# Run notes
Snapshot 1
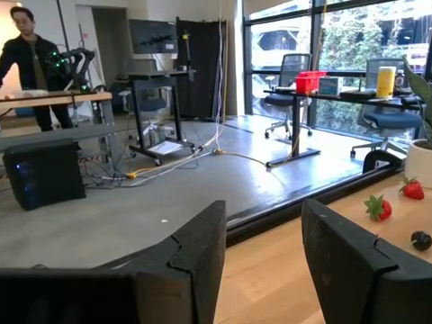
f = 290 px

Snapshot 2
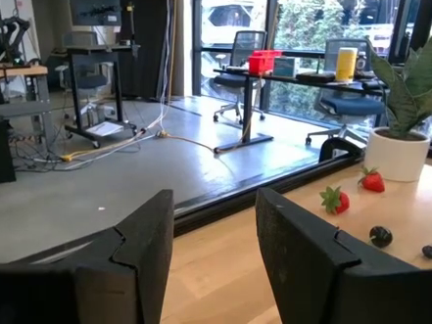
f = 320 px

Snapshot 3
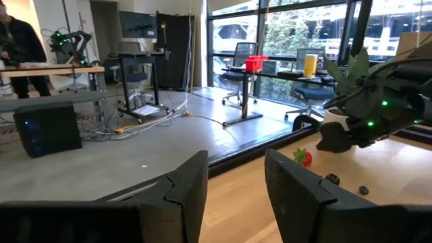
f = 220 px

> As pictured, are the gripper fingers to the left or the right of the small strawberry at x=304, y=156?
left
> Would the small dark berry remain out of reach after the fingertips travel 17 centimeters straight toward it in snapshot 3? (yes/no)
yes
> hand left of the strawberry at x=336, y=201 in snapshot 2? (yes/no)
yes
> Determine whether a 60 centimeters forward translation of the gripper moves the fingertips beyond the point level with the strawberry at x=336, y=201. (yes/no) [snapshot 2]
yes
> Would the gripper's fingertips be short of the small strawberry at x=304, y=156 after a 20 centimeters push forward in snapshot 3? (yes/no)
yes
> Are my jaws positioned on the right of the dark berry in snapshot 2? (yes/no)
no
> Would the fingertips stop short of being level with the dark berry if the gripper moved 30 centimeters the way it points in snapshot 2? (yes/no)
no
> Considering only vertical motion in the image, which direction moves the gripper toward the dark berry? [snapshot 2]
down
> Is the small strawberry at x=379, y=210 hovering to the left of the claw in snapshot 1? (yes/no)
no
